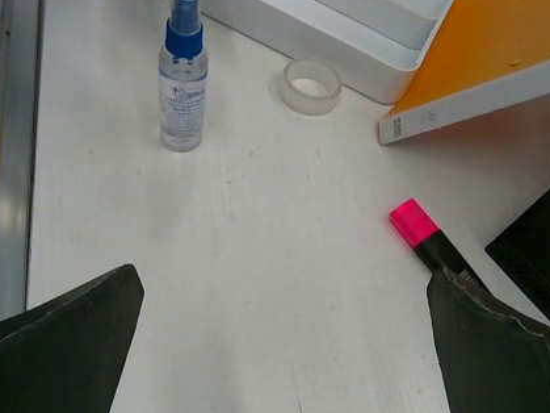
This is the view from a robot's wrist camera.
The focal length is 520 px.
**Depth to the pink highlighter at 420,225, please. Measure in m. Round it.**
0.38 metres

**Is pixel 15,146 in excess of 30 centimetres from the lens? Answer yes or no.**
yes

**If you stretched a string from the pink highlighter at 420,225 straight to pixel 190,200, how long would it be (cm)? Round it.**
17 centimetres

